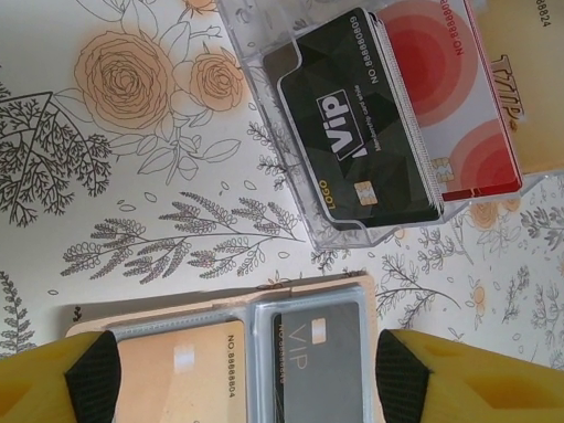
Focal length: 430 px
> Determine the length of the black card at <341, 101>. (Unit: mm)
Looks like 90 millimeters.
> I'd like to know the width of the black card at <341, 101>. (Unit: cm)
Something like 5 centimeters.
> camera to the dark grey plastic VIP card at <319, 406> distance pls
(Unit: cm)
I'd say 20 centimeters.
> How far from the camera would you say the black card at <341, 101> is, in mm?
About 182 millimeters from the camera.
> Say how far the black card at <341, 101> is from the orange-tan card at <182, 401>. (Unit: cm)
14 centimeters or so.
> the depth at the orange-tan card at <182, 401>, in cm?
Roughly 16 centimeters from the viewpoint.
